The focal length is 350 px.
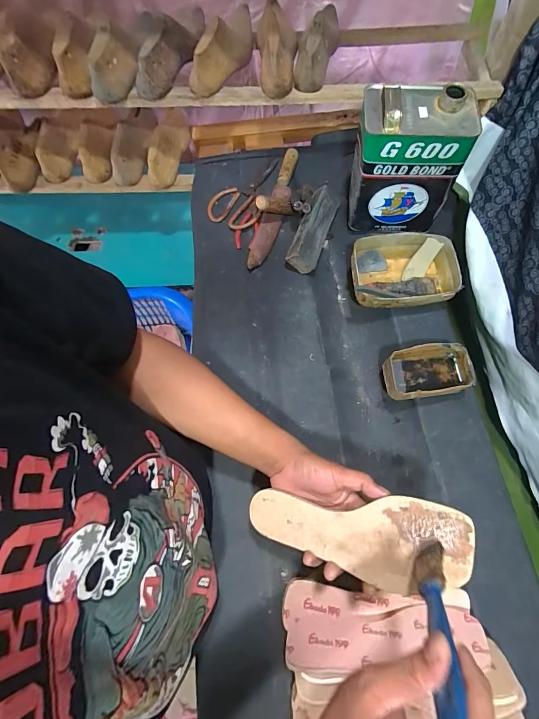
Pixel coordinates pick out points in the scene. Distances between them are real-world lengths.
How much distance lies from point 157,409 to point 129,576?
161 mm

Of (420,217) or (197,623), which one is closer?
(197,623)

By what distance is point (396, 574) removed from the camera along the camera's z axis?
1.257ft

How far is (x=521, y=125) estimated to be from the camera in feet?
1.739

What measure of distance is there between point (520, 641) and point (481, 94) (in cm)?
85.2

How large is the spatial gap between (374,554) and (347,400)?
264 mm

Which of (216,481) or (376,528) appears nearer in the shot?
(376,528)

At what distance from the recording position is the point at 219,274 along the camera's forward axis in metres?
0.661

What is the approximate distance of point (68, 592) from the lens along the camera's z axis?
0.260 metres

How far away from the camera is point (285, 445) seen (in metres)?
0.456

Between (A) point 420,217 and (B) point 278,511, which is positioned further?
(A) point 420,217

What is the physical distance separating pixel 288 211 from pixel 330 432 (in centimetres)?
40.6

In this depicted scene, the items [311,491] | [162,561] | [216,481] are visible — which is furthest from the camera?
[216,481]

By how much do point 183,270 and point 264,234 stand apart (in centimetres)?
48.5

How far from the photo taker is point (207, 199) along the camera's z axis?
2.353 feet

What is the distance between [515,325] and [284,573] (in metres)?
0.580

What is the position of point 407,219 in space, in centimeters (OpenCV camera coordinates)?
(26.5, -27.0, 59.8)

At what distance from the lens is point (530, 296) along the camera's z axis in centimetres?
57.3

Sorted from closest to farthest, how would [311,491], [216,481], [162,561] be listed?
[162,561] → [311,491] → [216,481]

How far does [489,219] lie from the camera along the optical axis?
2.123 feet

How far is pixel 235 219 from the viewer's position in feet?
2.205

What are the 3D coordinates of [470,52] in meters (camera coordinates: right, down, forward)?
(0.433, -0.660, 0.599)

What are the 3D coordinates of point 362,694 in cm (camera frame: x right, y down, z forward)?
(6.7, 22.0, 27.1)
